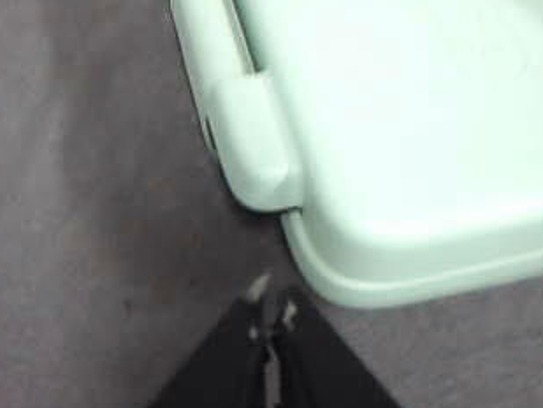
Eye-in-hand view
- Find the distance between the griddle cover at (436, 51) and the camera. Give it in centimeters. Digits only.
= 30.3
- How far into the scene is pixel (224, 178), counting from the camera in centimeters? Digits only.
= 37.6
- How far is pixel (28, 136) from me, looking through this camera in centimeters? Digits only.
= 38.3
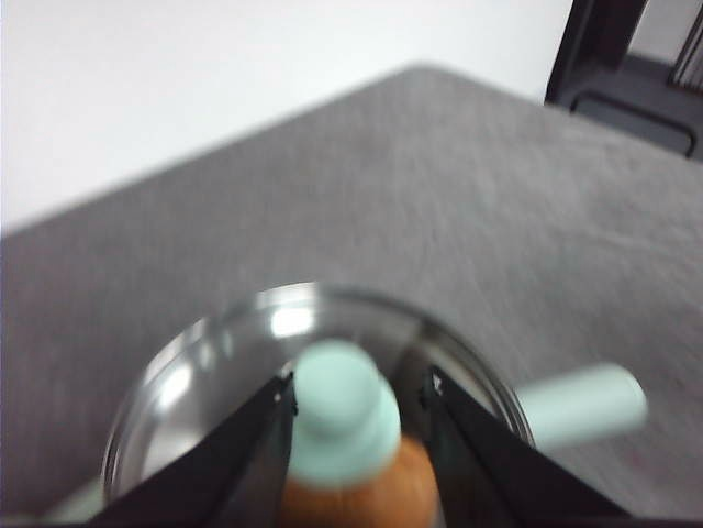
- Find the distance between pixel (503, 59) and the camera. Give it in centimeters. Digits only.
= 109.3
- How far into the scene is pixel (156, 67), counting from the camera in centimeters? Digits only.
= 50.1
- How far is the orange-brown potato at (358, 494) from me, looking through this camera in centimeters? Digits only.
= 17.5
